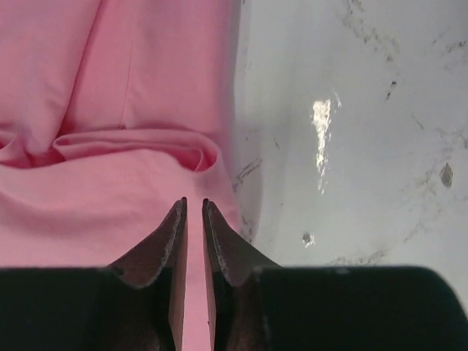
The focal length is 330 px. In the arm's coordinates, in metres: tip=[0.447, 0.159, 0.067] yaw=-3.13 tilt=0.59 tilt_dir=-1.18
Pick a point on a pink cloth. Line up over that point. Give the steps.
Pink cloth: pixel (79, 73)
Where the gripper would land: (210, 180)
Error right in the image ≈ -0.079 m
Error up in the image ≈ 0.056 m
Image right, in the arm's axes = (cos(yaw), sin(yaw)) = (cos(-3.13), sin(-3.13)) = (-1.000, -0.012)
Image up, in the arm's axes = (-sin(yaw), cos(yaw)) = (0.012, -1.000)
Move = error right · image right + error up · image up = -0.079 · (-1.000, -0.012) + 0.056 · (0.012, -1.000) = (0.080, -0.055) m
New position = tip + move = (0.447, 0.159) + (0.080, -0.055) = (0.527, 0.104) m
Distance to move = √(0.080² + (-0.055)²) = 0.097 m
Already lined up (within 0.02 m)? 0.097 ≥ 0.02, so no
